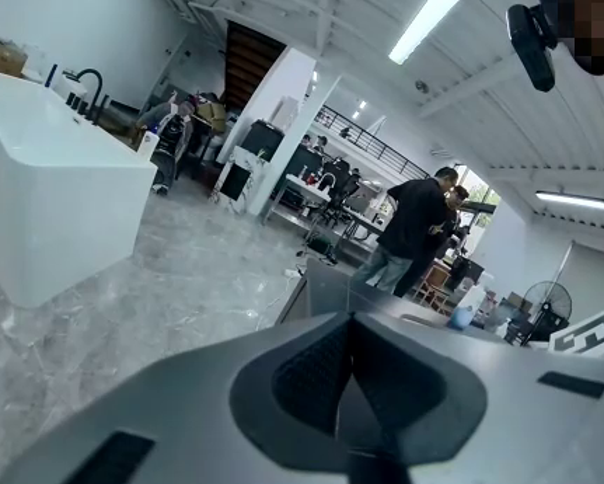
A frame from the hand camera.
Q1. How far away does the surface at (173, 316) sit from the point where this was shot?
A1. approx. 104.4 cm

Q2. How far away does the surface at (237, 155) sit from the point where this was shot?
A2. approx. 254.6 cm

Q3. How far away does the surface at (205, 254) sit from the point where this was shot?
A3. approx. 166.6 cm

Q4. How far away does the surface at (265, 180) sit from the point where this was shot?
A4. approx. 302.8 cm

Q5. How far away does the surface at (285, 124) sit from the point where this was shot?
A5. approx. 388.8 cm

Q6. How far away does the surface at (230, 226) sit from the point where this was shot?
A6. approx. 235.1 cm

